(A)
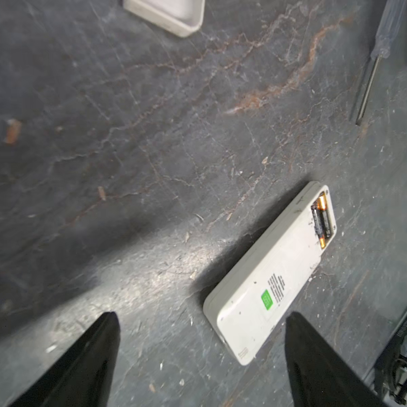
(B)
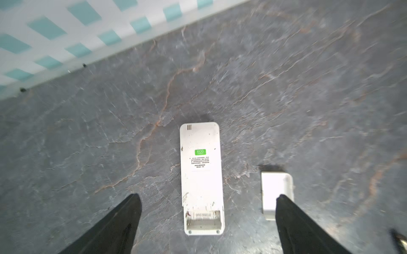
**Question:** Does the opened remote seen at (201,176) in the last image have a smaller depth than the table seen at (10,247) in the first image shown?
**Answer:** no

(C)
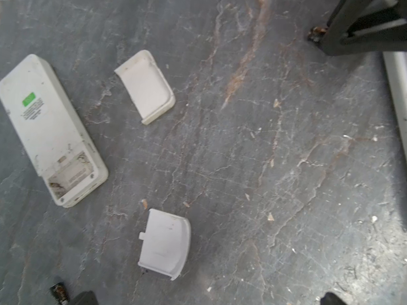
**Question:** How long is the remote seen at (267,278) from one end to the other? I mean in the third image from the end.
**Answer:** around 0.136 m

